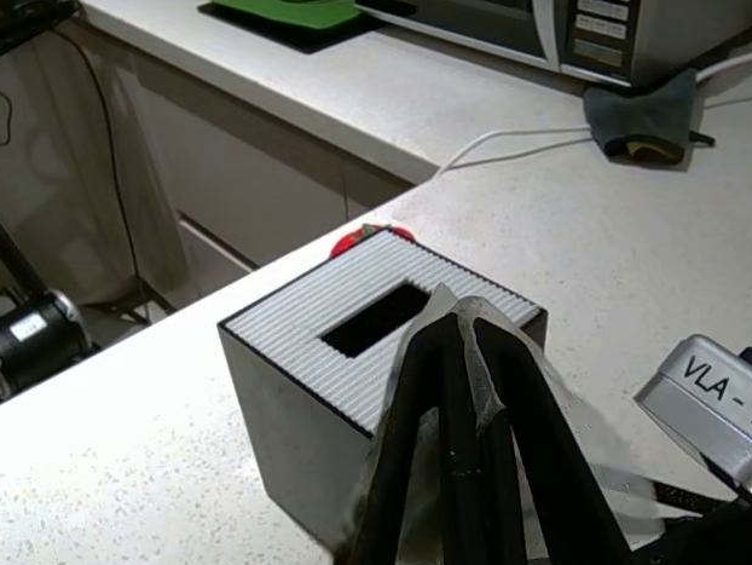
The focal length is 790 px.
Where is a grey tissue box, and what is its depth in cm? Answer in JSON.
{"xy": [308, 341], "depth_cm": 42.6}
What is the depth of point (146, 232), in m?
1.755
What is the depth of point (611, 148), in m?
0.822
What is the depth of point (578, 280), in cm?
68.8
